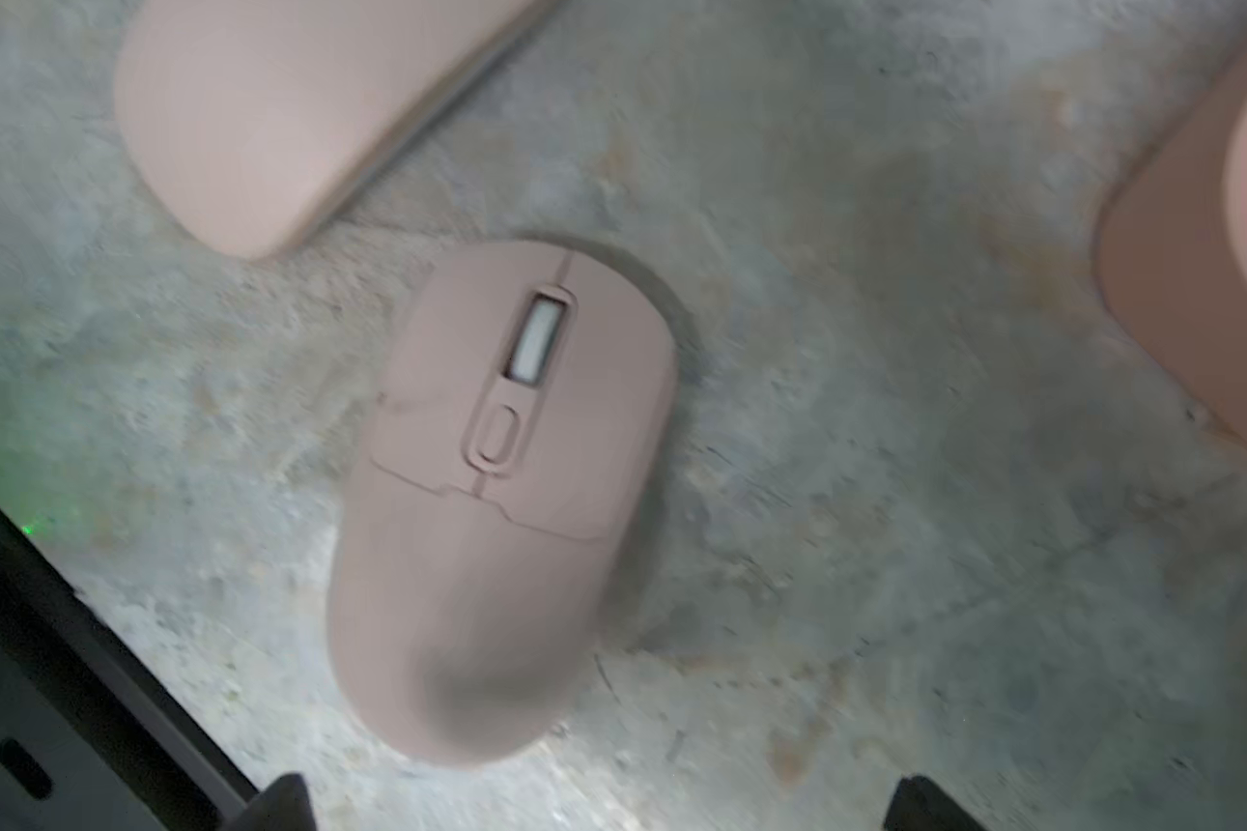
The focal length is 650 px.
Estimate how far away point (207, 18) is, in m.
0.138
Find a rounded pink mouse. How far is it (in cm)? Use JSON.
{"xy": [503, 496], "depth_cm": 12.3}
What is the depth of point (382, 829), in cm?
15.8
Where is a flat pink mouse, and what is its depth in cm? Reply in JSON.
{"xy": [343, 43], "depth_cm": 13.5}
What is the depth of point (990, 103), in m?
0.153
